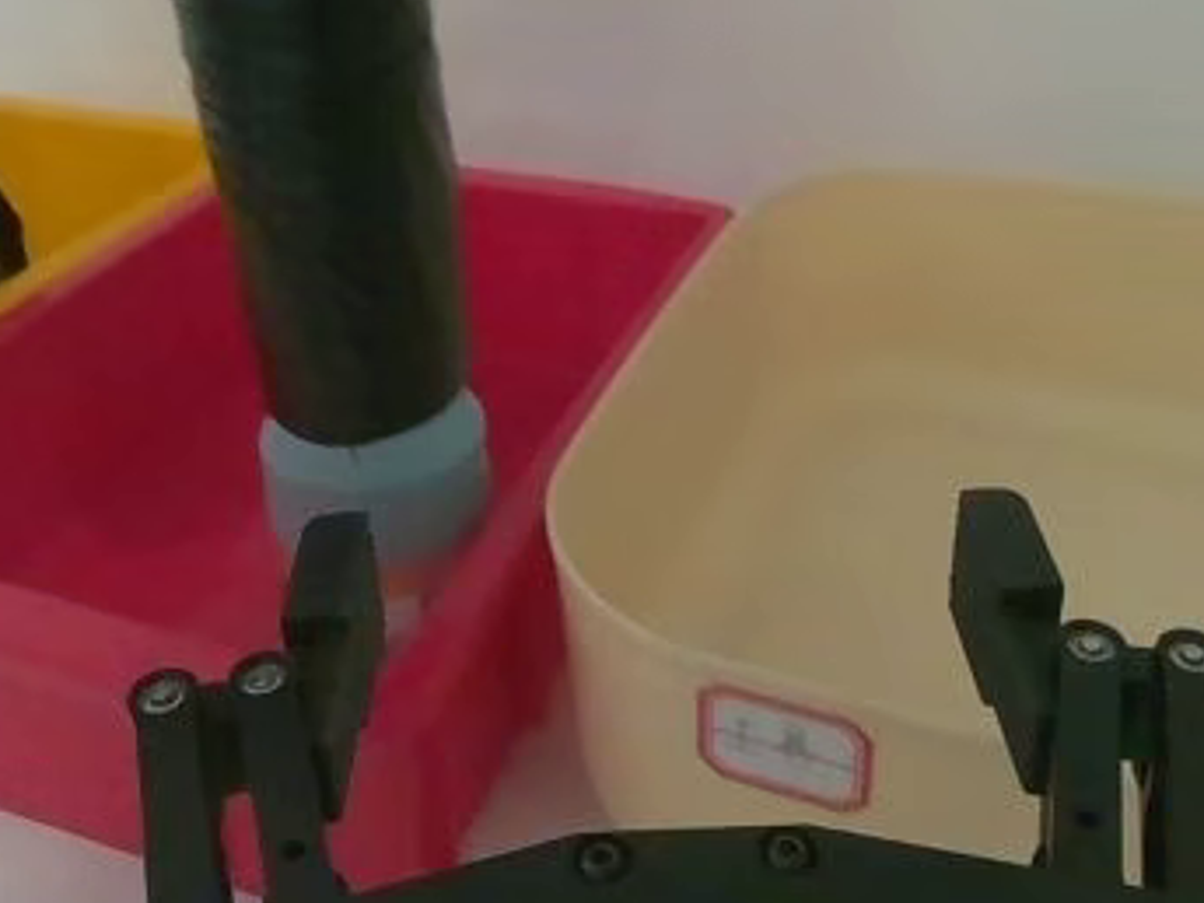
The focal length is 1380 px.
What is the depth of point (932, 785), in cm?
23.3
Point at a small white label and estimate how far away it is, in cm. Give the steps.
Location: (771, 743)
Endpoints: (700, 724), (868, 773)
Apparent size = √((868 − 700)² + (773 − 724)²) = 175 px
Actual size ≈ 3.1 cm
Depth = focal length × actual size / apparent size = 1380 × 3.1 / 175 = 24.4 cm
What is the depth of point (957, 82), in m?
0.482
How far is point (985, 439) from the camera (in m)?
0.443
